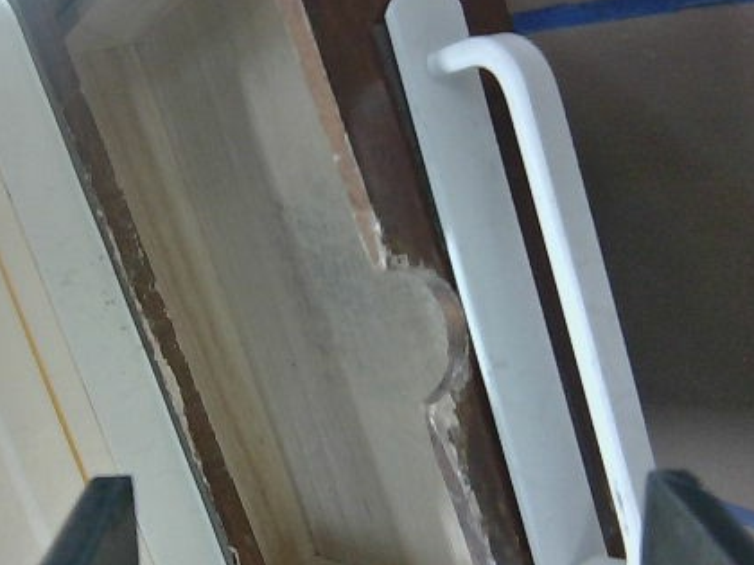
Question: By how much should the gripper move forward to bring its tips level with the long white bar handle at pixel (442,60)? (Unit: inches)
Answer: 3.3 inches

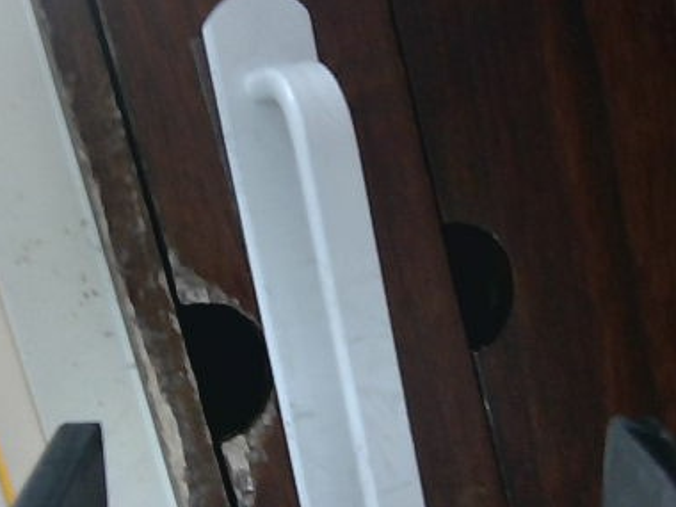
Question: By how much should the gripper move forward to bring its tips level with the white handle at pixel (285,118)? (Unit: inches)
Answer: 1.8 inches

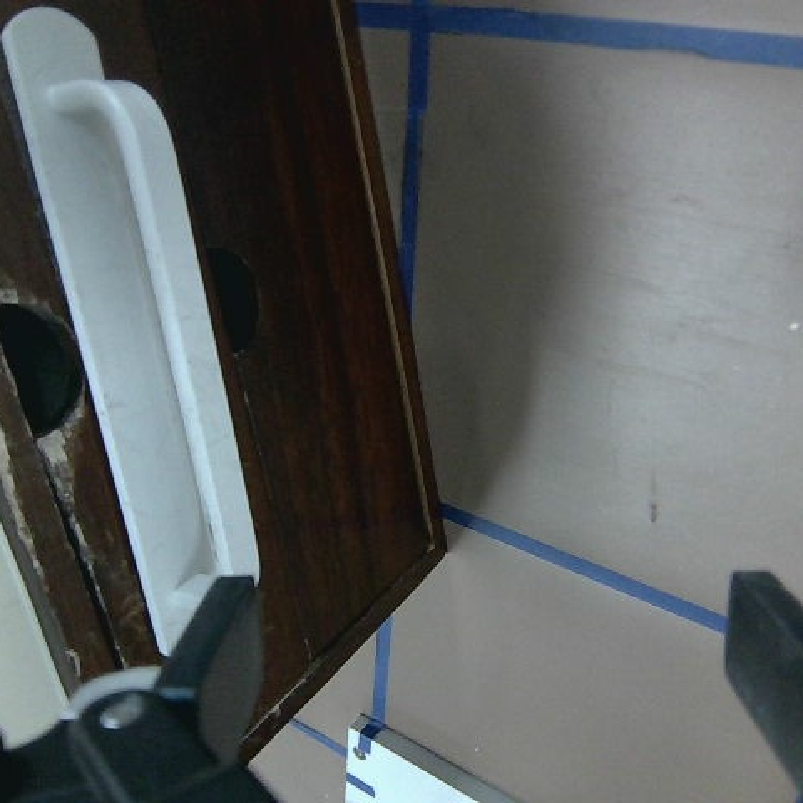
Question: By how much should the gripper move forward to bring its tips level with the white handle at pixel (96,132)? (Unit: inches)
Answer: 3.1 inches

